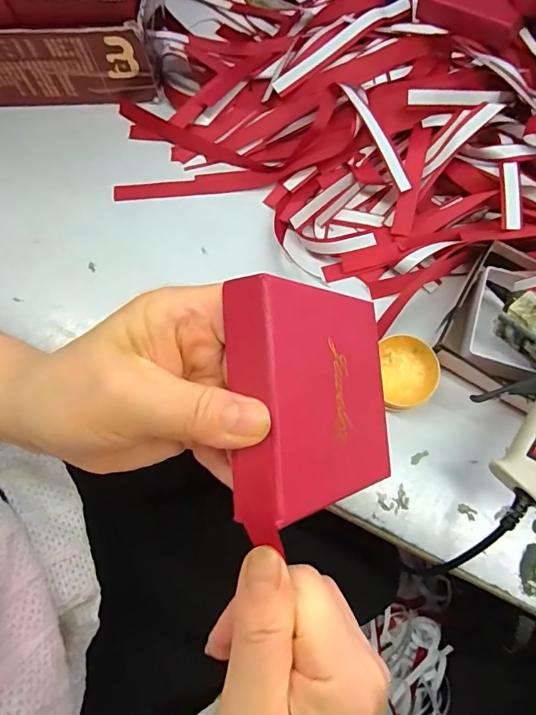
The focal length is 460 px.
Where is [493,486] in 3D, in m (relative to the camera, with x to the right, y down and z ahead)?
(0.164, 0.092, 0.321)

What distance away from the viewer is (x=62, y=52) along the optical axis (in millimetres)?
383

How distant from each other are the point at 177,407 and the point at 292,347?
0.049 meters

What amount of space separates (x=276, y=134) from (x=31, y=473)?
342 mm

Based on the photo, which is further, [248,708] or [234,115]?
[234,115]

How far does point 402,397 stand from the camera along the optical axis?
1.074 ft

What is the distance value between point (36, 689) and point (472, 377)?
1.074 ft

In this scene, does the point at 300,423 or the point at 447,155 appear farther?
the point at 447,155

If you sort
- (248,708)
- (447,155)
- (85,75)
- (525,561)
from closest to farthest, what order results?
(248,708) → (525,561) → (447,155) → (85,75)

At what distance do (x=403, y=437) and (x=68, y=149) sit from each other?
0.398 meters

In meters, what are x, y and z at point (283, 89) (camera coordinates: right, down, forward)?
(0.016, -0.240, 0.401)

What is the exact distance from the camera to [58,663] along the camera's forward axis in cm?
27.8

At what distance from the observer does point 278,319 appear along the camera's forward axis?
0.559ft

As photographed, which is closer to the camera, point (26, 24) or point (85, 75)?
point (26, 24)

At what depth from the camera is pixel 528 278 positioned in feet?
1.053

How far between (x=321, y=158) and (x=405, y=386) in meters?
0.207

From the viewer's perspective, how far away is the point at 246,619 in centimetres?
15.6

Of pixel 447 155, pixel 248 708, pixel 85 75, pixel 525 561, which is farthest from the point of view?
pixel 85 75

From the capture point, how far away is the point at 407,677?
0.711 metres

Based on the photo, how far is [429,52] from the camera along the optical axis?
386 millimetres

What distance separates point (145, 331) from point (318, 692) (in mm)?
131

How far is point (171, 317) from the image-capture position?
0.169 m

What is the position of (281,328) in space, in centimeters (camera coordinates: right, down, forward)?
(0.6, -1.1, 17.2)
